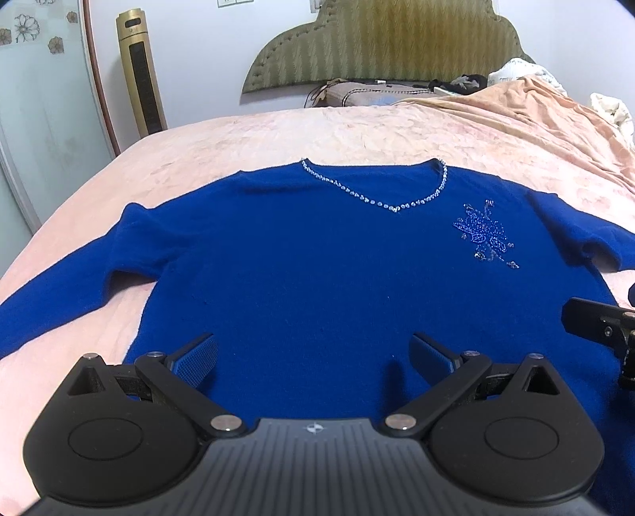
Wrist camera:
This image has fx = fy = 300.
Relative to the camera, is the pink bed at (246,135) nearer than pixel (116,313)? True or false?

False.

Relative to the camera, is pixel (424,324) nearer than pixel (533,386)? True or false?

False.

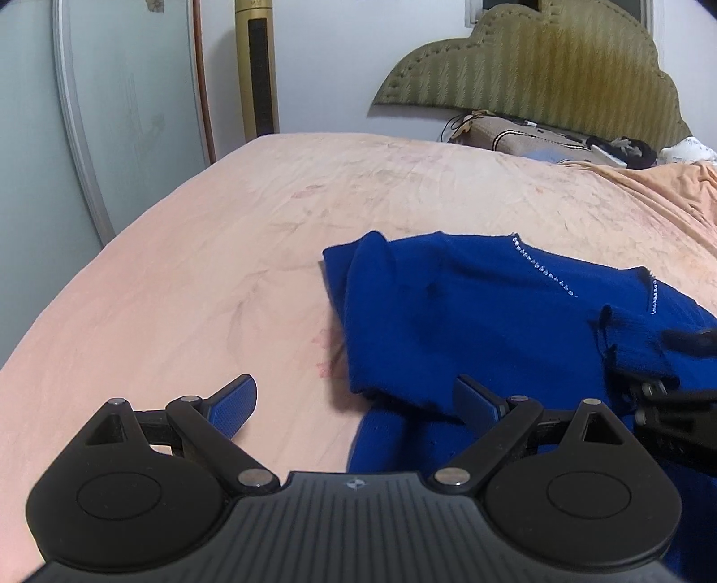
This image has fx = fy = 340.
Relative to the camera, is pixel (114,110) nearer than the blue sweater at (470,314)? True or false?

False.

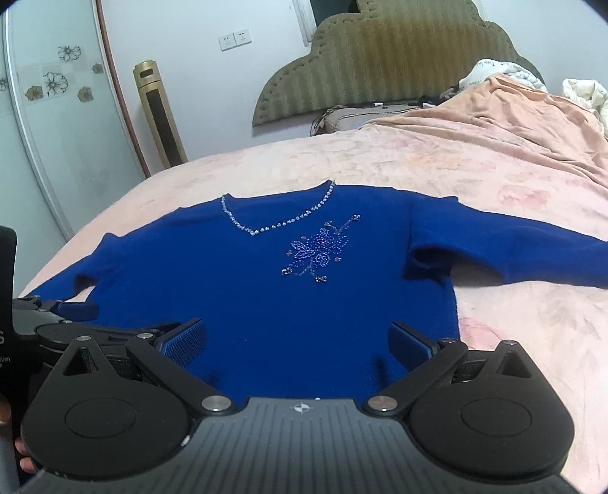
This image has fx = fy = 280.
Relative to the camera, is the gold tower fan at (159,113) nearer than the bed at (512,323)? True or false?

False.

